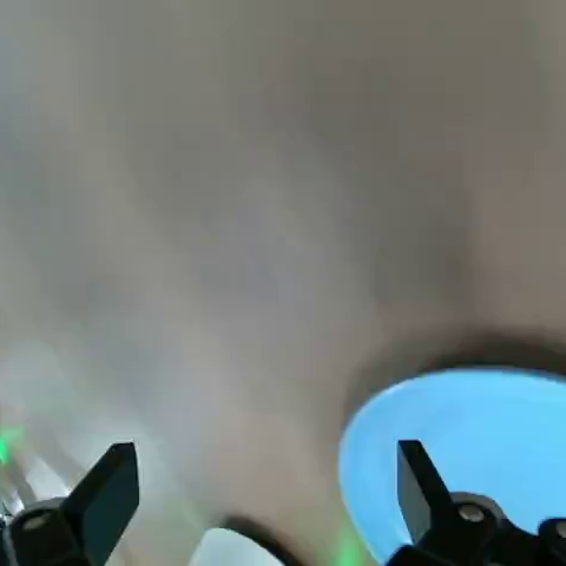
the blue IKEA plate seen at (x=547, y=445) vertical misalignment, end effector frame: 2.2 centimetres down
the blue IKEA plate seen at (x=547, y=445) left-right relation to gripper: right
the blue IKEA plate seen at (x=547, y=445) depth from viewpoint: 20.1 centimetres
